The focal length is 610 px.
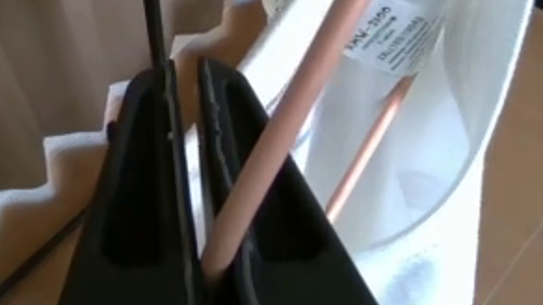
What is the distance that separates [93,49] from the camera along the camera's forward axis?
3.649ft

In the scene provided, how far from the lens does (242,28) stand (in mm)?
1459

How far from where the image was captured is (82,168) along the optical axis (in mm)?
1249

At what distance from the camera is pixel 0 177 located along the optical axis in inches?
43.88

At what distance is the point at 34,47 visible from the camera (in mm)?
963

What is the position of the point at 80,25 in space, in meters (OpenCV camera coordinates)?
(-0.335, -0.225, 1.007)

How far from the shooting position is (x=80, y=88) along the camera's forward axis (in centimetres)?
110.2

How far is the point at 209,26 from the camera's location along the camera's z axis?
4.601 ft

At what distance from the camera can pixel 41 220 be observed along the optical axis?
118.3 cm

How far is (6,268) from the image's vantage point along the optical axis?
1126 mm

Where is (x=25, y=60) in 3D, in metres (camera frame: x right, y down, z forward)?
(-0.430, -0.161, 0.985)
